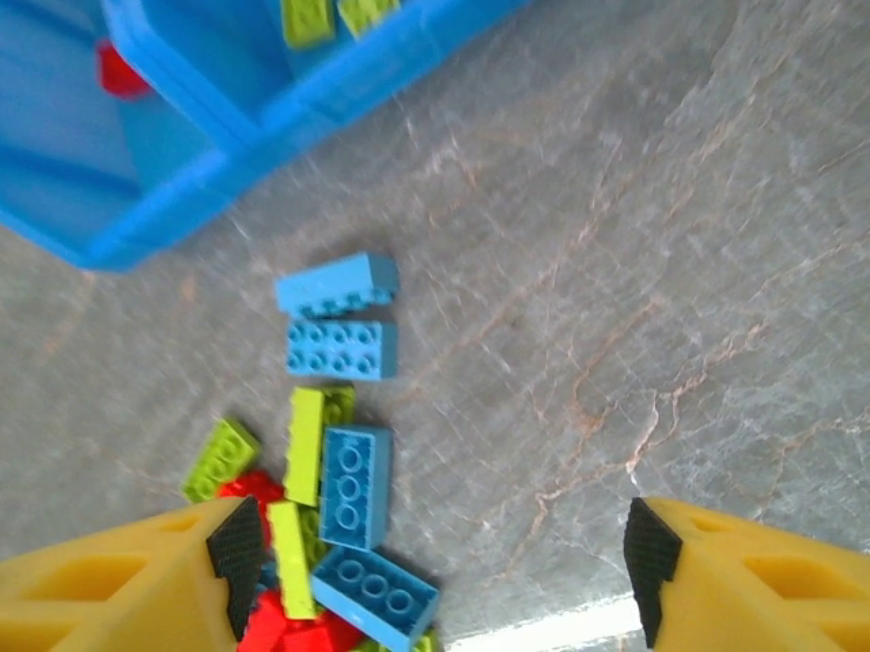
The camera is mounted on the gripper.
- What's the actual width across the light blue studded plastic brick at pixel column 336, row 349?
(1) 0.6 cm (2) 1.1 cm (3) 1.9 cm (4) 3.2 cm
- (4) 3.2 cm
- The light blue studded plastic brick at pixel column 336, row 349 and the small yellow-green studded brick at pixel column 231, row 451: distance?
(1) 6.6 cm (2) 11.2 cm
- (2) 11.2 cm
- How far away does the light-blue studded plastic brick at pixel column 358, row 584 sit from the point where this was shot?
(1) 28.7 cm (2) 198.4 cm (3) 54.6 cm (4) 104.1 cm
- (1) 28.7 cm
- I want to know how far the small yellow-green studded brick at pixel column 231, row 451 is from the camera.
(1) 10.8 cm (2) 19.3 cm (3) 34.5 cm
- (3) 34.5 cm
